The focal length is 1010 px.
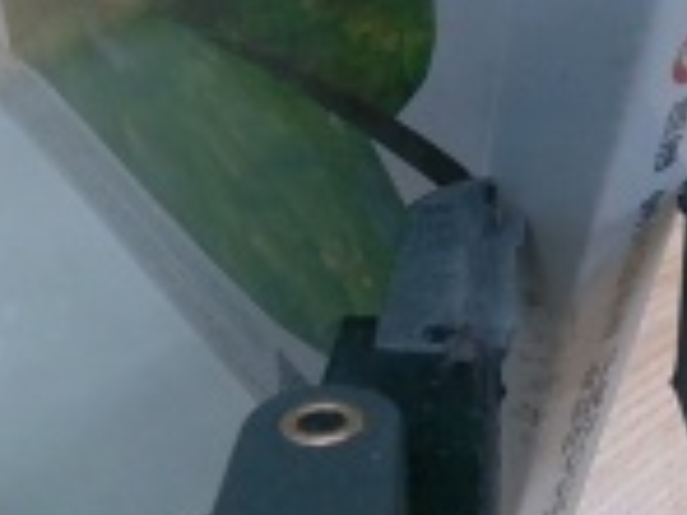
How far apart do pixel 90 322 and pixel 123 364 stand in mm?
13

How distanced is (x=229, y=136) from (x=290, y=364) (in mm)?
42

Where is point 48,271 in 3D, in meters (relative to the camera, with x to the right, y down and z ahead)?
(-0.061, 0.003, 0.222)

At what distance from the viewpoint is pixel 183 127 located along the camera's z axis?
179mm

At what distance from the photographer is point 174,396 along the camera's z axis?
201mm

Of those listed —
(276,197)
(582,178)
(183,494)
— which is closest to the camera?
(582,178)

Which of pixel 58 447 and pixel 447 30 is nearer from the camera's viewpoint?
pixel 447 30

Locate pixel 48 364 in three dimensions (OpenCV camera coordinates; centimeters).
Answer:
(-5.6, 2.0, 20.6)

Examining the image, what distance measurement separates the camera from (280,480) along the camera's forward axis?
0.219ft

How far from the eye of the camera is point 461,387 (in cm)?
7.5

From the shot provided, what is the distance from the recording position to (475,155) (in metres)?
0.097

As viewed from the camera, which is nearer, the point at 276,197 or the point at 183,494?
the point at 276,197

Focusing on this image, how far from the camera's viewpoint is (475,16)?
0.290ft

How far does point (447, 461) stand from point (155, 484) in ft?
0.397

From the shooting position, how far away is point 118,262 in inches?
8.82

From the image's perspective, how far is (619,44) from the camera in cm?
7.6

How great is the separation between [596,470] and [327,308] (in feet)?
0.223

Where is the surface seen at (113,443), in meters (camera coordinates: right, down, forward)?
(-0.041, 0.034, 0.194)

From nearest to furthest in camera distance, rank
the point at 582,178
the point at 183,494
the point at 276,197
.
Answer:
1. the point at 582,178
2. the point at 276,197
3. the point at 183,494

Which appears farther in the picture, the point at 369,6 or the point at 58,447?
the point at 58,447

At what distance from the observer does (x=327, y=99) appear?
0.411 feet

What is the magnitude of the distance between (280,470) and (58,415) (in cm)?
14.0
